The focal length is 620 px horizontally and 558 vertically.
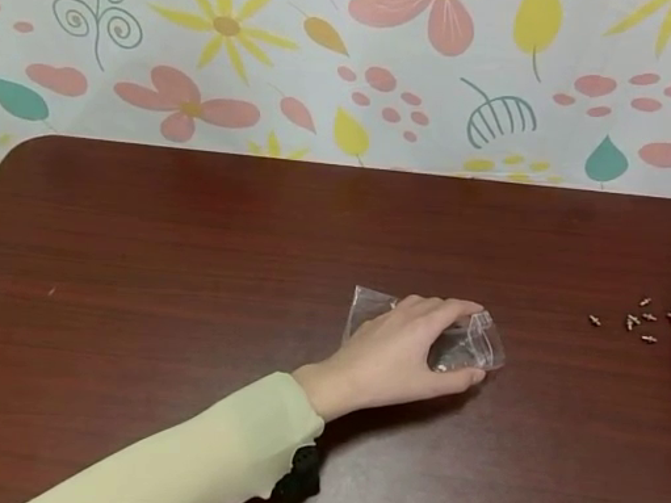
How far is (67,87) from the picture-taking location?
668 mm

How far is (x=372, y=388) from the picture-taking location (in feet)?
1.557

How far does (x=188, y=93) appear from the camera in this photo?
0.640m

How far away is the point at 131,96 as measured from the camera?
657mm

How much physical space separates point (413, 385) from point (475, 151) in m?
0.299

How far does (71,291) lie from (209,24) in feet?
1.036

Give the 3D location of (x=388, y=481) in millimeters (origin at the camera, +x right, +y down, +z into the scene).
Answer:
(43, 203, 512)

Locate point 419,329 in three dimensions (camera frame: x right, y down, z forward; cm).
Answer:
(6.8, 6.9, 50.6)

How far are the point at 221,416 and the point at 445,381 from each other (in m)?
0.179

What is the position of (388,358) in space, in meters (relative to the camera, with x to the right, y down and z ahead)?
(0.042, 0.092, 0.493)

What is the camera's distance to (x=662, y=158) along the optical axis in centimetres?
59.4

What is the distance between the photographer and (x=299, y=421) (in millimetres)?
443

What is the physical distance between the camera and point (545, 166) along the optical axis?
2.142 feet

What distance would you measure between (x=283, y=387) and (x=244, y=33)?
327 mm

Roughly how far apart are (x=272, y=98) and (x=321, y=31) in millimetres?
121

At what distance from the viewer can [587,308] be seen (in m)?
0.594

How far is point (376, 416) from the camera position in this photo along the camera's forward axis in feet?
1.754
